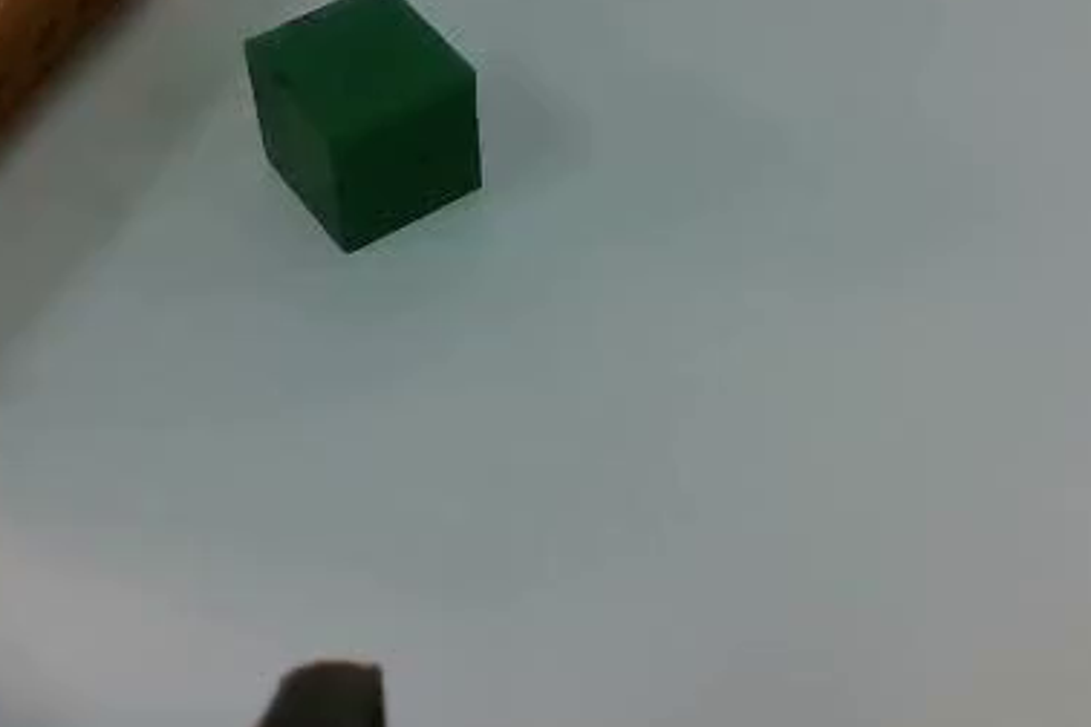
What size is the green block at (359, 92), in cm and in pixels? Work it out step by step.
Physical span ≈ 6.7 cm
Edges: (318, 9), (421, 215)
Span in the image = √((421 − 318)² + (215 − 9)²) = 230 px
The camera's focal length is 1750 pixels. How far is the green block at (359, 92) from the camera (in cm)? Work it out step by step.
Distance from the camera = focal length × physical span / span in the image = 1750 × 6.7 / 230 = 51.0 cm
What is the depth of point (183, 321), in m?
0.503
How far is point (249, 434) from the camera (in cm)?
47.7
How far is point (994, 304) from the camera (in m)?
0.495
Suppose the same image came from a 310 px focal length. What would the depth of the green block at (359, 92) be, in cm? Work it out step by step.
Distance from the camera = focal length × physical span / span in the image = 310 × 6.7 / 230 = 9.0 cm
